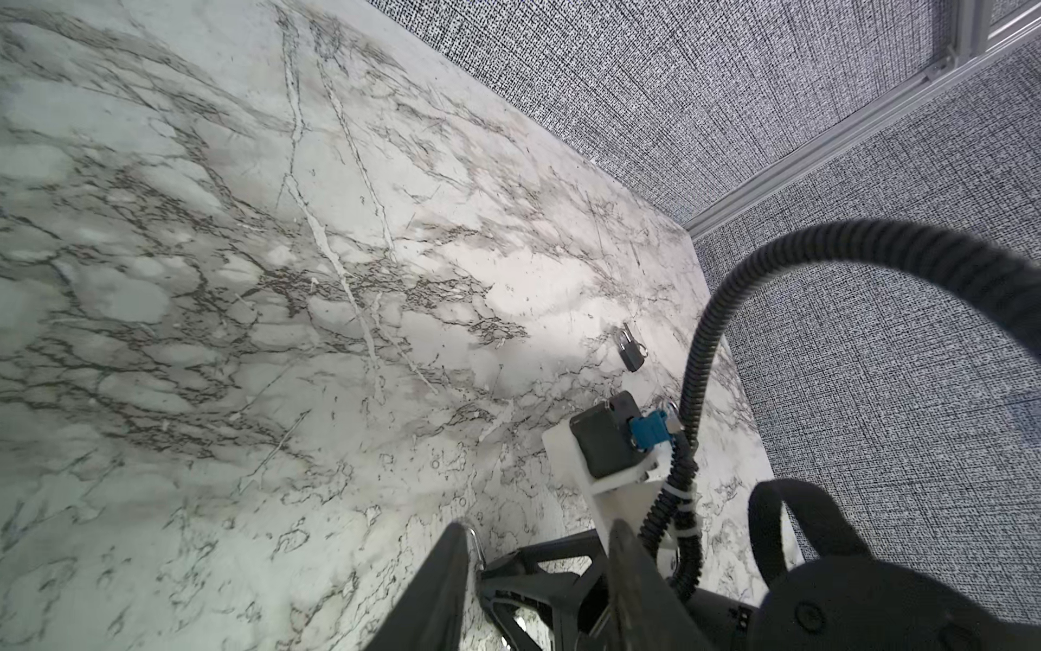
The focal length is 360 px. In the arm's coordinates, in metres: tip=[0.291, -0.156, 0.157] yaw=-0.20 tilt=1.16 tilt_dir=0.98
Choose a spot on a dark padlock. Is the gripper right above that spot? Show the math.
Dark padlock: at (630, 349)
Spot straight below the gripper: (341, 558)
Error right in the picture ≈ 0.283 m
Error up in the picture ≈ 0.214 m
Picture right, in the arm's axes = (cos(yaw), sin(yaw)) = (cos(-0.20), sin(-0.20)) = (0.980, -0.199)
Picture up, in the arm's axes = (-sin(yaw), cos(yaw)) = (0.199, 0.980)
Move = error right * picture right + error up * picture up = 0.283 * (0.980, -0.199) + 0.214 * (0.199, 0.980) = (0.320, 0.153) m
Goal = tip + move = (0.291, -0.156) + (0.320, 0.153) = (0.611, -0.003) m
Length of the move = sqrt(0.320^2 + 0.153^2) = 0.355 m
Lined up (within 0.02 m)? 0.355 >= 0.02, so no
